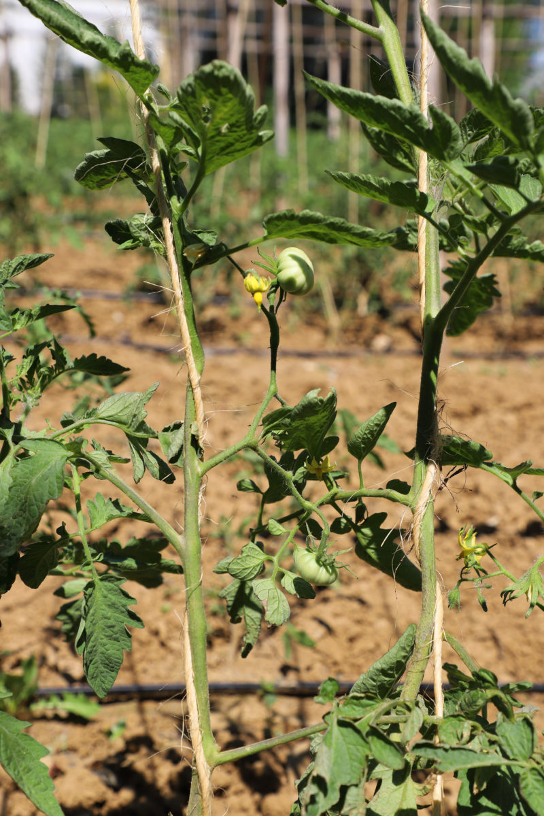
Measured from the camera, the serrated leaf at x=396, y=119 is 561 mm away.
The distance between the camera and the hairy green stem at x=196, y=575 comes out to 689 mm.
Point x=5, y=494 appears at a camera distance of 647 mm.
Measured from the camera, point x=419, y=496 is 688 mm away.
